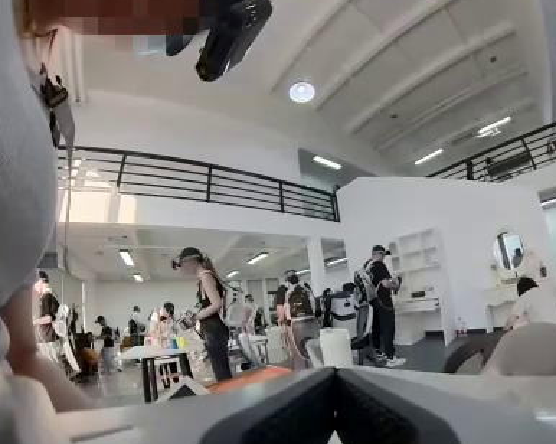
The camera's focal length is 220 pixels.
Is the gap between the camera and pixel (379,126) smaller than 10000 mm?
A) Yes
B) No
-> A
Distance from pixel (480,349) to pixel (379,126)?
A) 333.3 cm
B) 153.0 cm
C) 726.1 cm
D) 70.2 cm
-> C
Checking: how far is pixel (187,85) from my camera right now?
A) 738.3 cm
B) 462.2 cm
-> B
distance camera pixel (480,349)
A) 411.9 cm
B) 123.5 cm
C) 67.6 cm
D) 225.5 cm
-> C
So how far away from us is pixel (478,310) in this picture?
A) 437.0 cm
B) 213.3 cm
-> B
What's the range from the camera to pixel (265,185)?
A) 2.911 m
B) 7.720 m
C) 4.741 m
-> C
